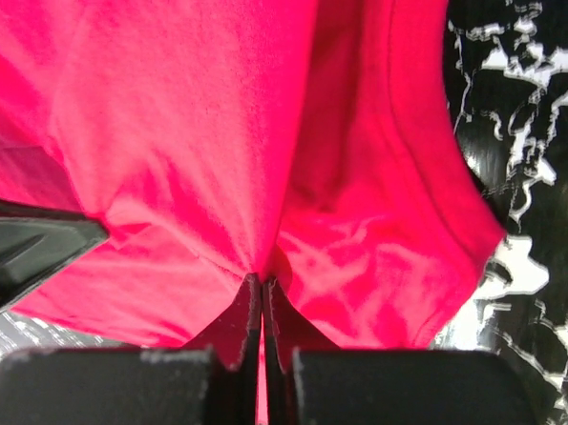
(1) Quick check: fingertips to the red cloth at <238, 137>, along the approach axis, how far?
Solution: 52 mm in the pointing direction.
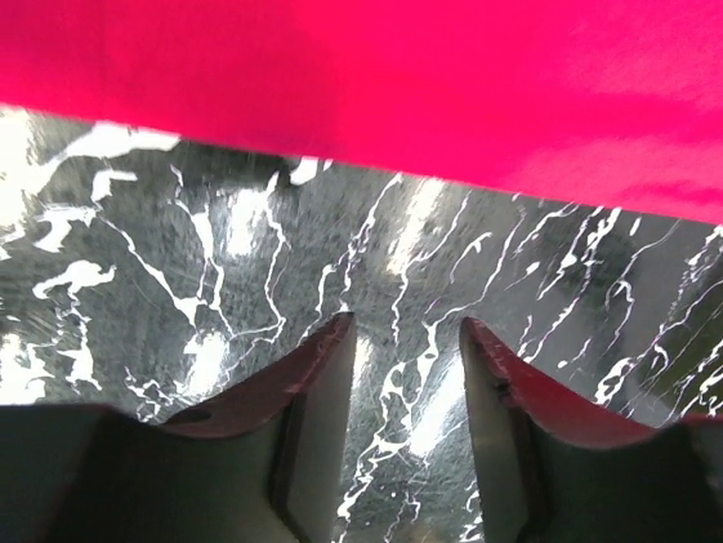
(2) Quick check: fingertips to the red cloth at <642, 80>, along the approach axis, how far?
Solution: 96 mm in the pointing direction.
